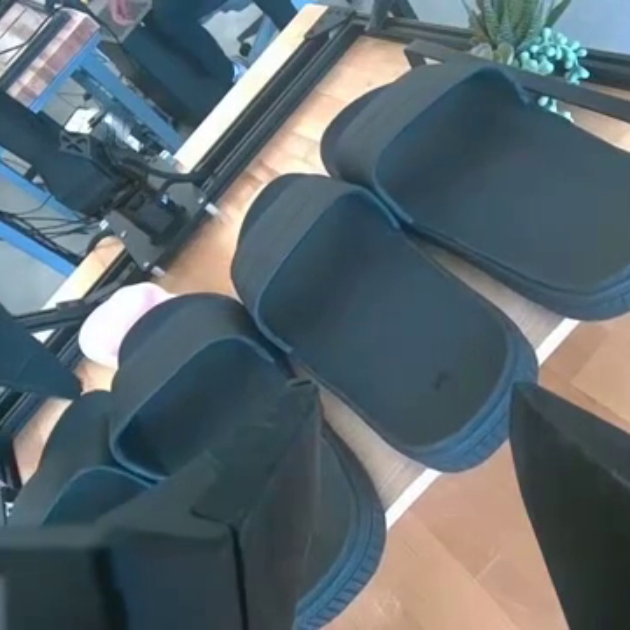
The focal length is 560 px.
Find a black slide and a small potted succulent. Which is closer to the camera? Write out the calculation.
Black slide: pixel (571, 217), depth: about 24.9 cm
Small potted succulent: pixel (517, 41), depth: about 46.6 cm
Depths: 24.9 < 46.6
Answer: black slide
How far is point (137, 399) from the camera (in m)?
0.298
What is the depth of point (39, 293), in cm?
257.6
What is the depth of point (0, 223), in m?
1.979
